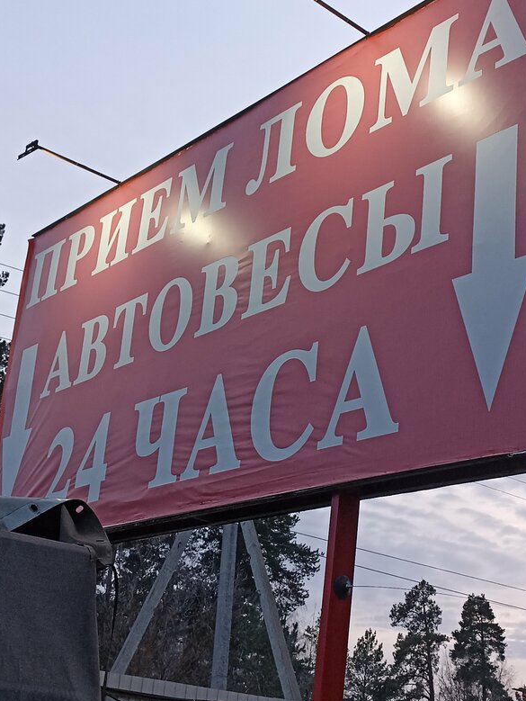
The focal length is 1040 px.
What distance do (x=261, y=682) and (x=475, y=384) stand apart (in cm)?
2582

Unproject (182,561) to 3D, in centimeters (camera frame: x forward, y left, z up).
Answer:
(3064, 237, -622)

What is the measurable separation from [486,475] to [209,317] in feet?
9.04

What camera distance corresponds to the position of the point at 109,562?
268cm

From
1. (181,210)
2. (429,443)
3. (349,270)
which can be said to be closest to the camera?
(429,443)

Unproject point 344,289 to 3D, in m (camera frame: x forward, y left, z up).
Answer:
(6.11, -0.48, 0.36)

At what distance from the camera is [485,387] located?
16.4 ft

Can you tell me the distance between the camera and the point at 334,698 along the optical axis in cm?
525

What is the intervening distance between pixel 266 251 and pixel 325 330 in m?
0.99

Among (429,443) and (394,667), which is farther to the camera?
(394,667)

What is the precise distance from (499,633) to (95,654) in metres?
43.4

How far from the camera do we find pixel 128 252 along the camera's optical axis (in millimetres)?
8528

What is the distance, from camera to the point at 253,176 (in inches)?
290

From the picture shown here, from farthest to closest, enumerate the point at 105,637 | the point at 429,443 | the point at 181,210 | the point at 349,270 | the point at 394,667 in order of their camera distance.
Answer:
the point at 394,667
the point at 105,637
the point at 181,210
the point at 349,270
the point at 429,443

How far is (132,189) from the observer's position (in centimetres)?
896

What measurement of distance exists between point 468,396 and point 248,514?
1892 millimetres

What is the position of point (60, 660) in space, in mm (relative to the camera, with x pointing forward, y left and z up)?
(2454, 479, -732)

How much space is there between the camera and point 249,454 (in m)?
6.31

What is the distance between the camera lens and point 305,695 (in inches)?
1319

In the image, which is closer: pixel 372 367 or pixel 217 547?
pixel 372 367

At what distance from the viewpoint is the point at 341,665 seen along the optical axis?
530cm

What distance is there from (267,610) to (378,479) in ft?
29.7

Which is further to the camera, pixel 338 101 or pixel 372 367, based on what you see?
pixel 338 101
